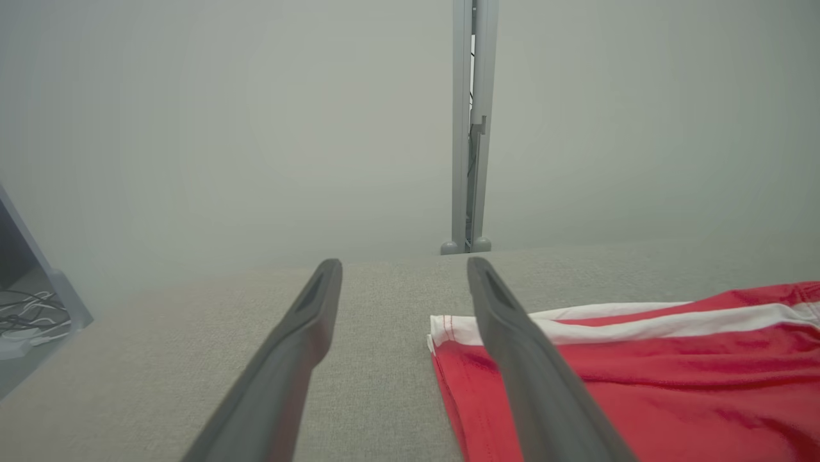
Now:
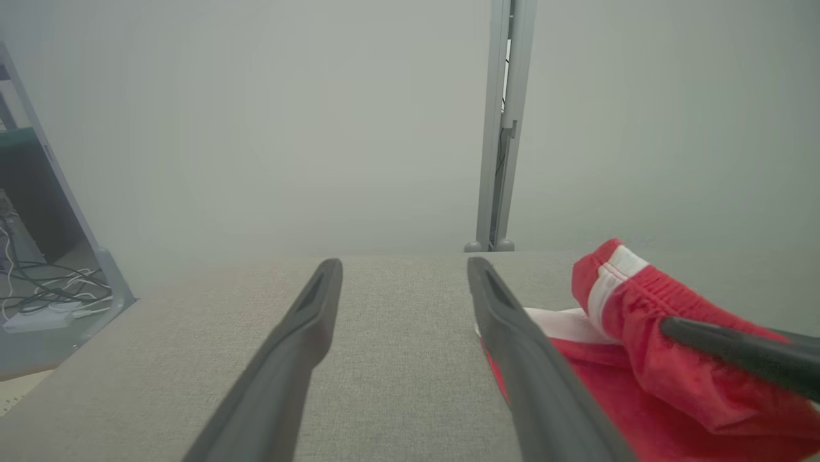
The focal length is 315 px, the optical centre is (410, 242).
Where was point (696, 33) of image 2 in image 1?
[660, 21]
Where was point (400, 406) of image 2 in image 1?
[362, 440]
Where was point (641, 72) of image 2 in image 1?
[607, 62]
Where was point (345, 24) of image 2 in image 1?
[301, 21]
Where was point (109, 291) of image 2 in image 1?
[67, 315]
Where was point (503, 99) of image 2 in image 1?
[471, 94]
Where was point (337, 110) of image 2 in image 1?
[298, 112]
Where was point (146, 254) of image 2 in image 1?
[103, 274]
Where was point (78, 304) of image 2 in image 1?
[35, 331]
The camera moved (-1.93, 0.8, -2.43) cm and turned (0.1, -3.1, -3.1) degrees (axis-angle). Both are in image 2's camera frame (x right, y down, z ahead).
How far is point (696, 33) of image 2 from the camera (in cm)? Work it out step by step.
In image 1: (660, 21)
Lens distortion: too large to triangulate
Estimated depth ≈ 53.5 cm
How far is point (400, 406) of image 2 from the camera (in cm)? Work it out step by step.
In image 1: (362, 440)
Lens distortion: small
Corrected for the turn = (362, 440) rotated by (-0.1, 3.1, 3.1) degrees = (369, 437)
Shift in x = 369 − 400 = -31 px
Pixels from centre = 369 − 410 = -41 px
Depth = (focal length × move right − pixels from centre × move ahead) / shift = (315 × (-1.93) − (-41) × (-2.43)) / (-31) = (-607.95 − 99.63) / (-31) = -707.58 / (-31) = 22.8 cm
